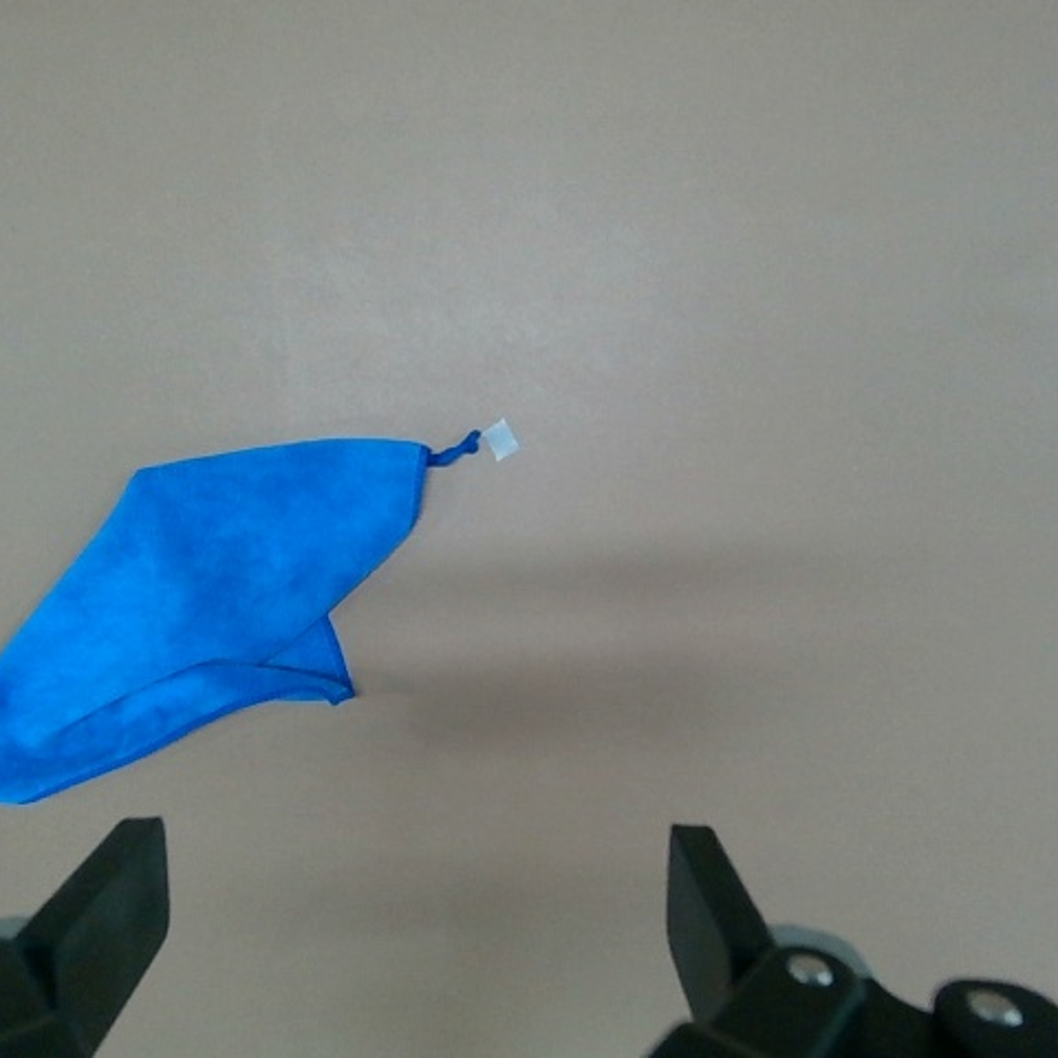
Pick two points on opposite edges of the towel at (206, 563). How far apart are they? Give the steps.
Physical span ≈ 16.1 cm
Opposite edges: (174, 463), (251, 703)
Apparent span = √((251 - 174)² + (703 - 463)²) = 252 px
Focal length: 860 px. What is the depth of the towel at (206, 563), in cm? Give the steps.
Depth = focal length × physical span / apparent span = 860 × 16.1 / 252 = 54.9 cm
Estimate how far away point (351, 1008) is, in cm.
58.7
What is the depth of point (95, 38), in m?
0.52
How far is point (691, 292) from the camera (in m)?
0.53
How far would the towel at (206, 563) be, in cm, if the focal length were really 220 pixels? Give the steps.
Depth = focal length × physical span / apparent span = 220 × 16.1 / 252 = 14.1 cm
